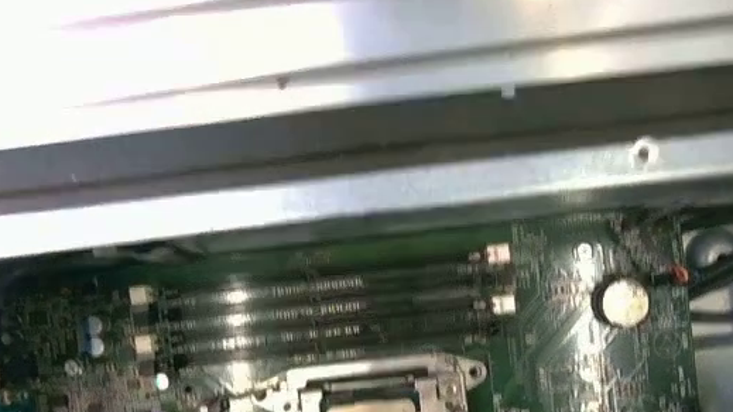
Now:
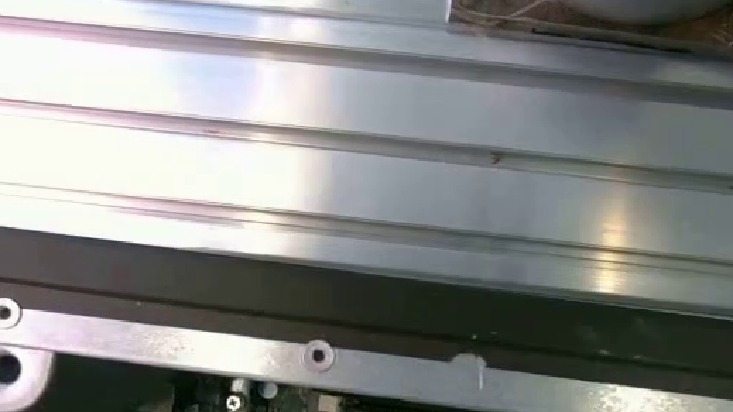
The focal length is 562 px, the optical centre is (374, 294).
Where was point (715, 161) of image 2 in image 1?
[482, 33]
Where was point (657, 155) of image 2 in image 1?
[426, 42]
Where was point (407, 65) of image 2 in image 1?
[166, 14]
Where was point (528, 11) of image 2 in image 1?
out of view
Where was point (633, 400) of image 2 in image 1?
[121, 214]
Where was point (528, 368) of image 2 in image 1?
[25, 209]
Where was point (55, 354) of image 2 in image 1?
out of view
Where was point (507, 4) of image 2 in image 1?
out of view
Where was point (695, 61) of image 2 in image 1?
out of view
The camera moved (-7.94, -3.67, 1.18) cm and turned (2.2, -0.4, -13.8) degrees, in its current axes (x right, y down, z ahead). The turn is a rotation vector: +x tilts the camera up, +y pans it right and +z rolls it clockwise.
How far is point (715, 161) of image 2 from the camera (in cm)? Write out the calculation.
Same point in image 1: (482, 33)
Lens distortion: small
Corrected for the turn = (482, 33) rotated by (-2.2, 0.4, 13.8) degrees = (540, 91)
Shift in x = 540 - 715 = -175 px
Pixels from centre = 540 - 374 = 166 px
Depth = (focal length * move right - pixels from centre * move ahead) / shift = (562 * (-7.94) - 166 * 1.18) / (-175) = (-4462.28 - 195.88) / (-175) = -4658.16 / (-175) = 26.6 cm
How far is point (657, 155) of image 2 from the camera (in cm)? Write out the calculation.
Same point in image 1: (426, 42)
Lens distortion: small
Corrected for the turn = (426, 42) rotated by (-2.2, 0.4, 13.8) degrees = (484, 87)
Shift in x = 484 - 657 = -173 px
Pixels from centre = 484 - 374 = 110 px
Depth = (focal length * move right - pixels from centre * move ahead) / shift = (562 * (-7.94) - 110 * 1.18) / (-173) = (-4462.28 - 129.8) / (-173) = -4592.08 / (-173) = 26.5 cm
